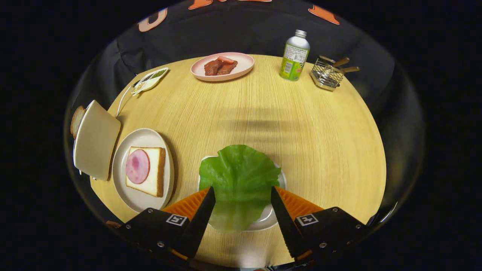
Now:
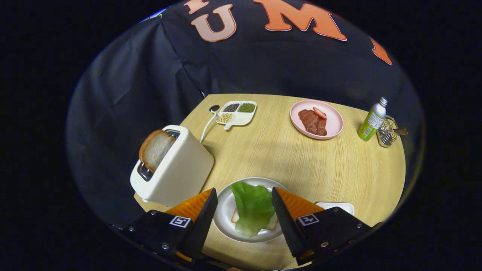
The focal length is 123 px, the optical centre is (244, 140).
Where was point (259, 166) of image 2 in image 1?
[150, 120]
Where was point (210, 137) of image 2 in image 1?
[125, 107]
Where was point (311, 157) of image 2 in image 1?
[205, 100]
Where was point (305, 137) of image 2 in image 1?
[204, 83]
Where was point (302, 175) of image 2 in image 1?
[189, 121]
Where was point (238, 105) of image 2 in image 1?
[153, 74]
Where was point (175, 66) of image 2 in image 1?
[115, 59]
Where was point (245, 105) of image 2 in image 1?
[158, 72]
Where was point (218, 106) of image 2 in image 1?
[139, 80]
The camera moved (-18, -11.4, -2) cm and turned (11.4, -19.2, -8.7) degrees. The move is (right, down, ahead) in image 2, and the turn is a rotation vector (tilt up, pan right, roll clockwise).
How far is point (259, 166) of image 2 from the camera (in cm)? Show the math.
Same point in image 1: (150, 120)
Lens distortion: too large to triangulate
Depth by eye ≈ 34.6 cm
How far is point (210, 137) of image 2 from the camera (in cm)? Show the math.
Same point in image 1: (125, 107)
Lens distortion: too large to triangulate
Depth by eye ≈ 46.7 cm
